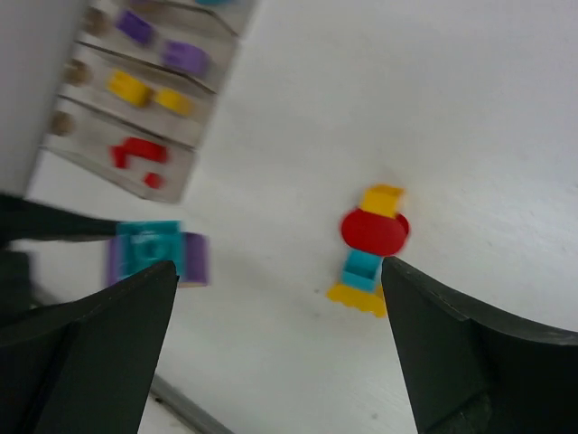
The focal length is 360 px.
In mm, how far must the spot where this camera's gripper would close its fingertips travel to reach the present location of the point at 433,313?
69

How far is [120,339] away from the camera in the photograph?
0.332 feet

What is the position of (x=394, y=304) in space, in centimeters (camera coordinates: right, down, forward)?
(3.8, 3.1, 13.2)

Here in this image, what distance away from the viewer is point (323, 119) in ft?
1.357

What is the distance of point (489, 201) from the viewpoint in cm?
34.5

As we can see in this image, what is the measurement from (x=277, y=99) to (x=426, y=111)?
17.5 centimetres

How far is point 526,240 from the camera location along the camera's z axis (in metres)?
0.332

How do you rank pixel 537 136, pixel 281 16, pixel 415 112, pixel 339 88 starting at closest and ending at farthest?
pixel 537 136 → pixel 415 112 → pixel 339 88 → pixel 281 16

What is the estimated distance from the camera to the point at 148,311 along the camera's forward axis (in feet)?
0.395

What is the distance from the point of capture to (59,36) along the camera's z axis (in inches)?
25.05

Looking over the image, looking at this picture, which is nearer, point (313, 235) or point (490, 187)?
point (490, 187)

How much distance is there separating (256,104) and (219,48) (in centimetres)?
10.2

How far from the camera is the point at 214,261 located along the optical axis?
0.457m

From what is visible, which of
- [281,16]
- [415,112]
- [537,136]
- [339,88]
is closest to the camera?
[537,136]

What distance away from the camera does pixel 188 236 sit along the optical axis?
204mm

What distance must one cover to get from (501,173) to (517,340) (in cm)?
33.1

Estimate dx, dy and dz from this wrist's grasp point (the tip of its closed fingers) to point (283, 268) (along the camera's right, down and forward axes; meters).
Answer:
(-0.004, 0.039, 0.273)

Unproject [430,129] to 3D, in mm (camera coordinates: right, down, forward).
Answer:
(145, -93, 369)

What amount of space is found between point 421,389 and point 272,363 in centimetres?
34.1

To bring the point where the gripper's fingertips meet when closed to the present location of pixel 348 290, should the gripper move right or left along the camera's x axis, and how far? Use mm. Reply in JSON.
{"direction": "right", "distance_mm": 61}

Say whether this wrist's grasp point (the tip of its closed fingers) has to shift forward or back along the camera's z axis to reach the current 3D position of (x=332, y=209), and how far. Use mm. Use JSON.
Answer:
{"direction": "forward", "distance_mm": 254}

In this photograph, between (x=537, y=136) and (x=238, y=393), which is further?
(x=238, y=393)

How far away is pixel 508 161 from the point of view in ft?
1.118

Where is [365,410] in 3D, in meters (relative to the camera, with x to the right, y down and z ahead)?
(0.079, 0.203, 0.377)

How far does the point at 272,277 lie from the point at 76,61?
427mm

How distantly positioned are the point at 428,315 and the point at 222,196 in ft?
1.261

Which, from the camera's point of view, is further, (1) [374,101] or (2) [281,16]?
(2) [281,16]
